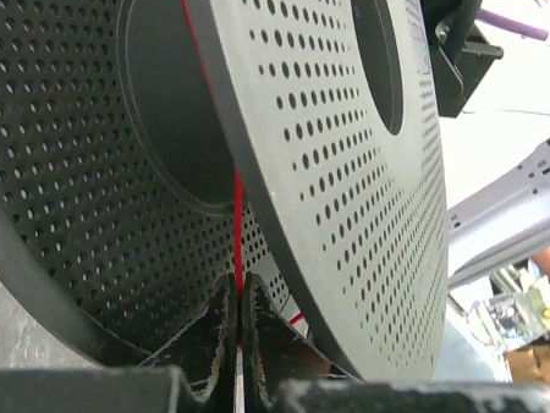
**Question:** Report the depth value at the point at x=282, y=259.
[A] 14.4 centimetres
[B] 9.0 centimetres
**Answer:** [B] 9.0 centimetres

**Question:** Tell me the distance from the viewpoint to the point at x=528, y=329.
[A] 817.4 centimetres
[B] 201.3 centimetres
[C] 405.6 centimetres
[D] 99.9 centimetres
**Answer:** [D] 99.9 centimetres

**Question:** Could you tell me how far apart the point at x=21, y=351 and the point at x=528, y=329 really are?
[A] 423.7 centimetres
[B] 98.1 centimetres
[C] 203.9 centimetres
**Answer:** [B] 98.1 centimetres

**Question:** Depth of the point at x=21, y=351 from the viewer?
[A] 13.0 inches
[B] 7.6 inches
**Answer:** [A] 13.0 inches

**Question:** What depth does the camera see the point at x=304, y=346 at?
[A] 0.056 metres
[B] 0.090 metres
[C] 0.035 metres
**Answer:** [B] 0.090 metres

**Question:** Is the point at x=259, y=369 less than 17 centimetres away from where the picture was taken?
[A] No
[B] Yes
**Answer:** [B] Yes

